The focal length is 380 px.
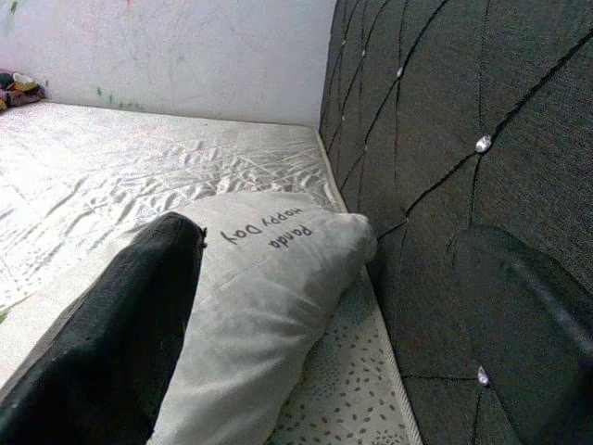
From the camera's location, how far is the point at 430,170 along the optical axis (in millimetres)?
480

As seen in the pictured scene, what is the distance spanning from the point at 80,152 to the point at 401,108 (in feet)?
2.887

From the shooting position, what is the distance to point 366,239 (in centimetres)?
61.3

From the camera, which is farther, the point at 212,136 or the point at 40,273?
the point at 212,136

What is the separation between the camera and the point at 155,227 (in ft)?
0.284

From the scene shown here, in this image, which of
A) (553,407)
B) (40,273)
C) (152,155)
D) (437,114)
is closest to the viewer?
(553,407)

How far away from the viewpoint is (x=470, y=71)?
0.396 m

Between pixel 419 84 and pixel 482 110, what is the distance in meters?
0.178

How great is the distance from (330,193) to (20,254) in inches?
25.96

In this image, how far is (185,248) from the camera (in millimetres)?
83

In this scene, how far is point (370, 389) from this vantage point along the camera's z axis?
0.505m

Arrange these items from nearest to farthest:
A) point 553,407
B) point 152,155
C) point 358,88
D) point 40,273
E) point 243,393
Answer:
point 553,407
point 243,393
point 40,273
point 358,88
point 152,155

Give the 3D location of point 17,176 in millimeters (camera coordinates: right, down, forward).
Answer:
(-654, -98, 897)

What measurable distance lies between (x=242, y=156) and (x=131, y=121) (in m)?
0.457

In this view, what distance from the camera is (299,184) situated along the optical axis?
1.006 meters

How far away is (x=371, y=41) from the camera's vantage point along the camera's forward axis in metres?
0.784

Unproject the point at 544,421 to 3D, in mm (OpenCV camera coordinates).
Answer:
(44, 36, 68)

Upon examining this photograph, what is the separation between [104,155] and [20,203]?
288 mm

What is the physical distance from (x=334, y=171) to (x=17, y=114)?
1.046 metres

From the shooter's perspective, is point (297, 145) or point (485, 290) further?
point (297, 145)

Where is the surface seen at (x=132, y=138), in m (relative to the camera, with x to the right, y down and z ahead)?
(-0.502, -0.244, 1.167)

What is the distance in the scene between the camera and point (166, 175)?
0.980 m

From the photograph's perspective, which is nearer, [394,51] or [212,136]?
[394,51]
